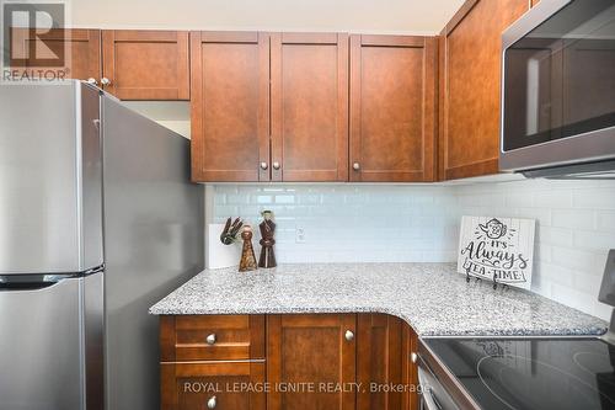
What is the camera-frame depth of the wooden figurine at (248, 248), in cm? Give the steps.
Edges: (248, 225), (246, 271)
Real size parallel to the image plane ≈ 26.9 cm
Size in the image = √((248 − 246)² + (271 − 225)²) = 46 px
Focal length ≈ 280 px
Distance from the camera = focal length × real size / size in the image = 280 × 26.9 / 46 = 163.7 cm
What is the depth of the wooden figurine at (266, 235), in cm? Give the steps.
Edges: (267, 210), (267, 268)
Real size parallel to the image plane ≈ 35.1 cm
Size in the image = 268 − 210 = 58 px
Distance from the camera = focal length × real size / size in the image = 280 × 35.1 / 58 = 169.4 cm
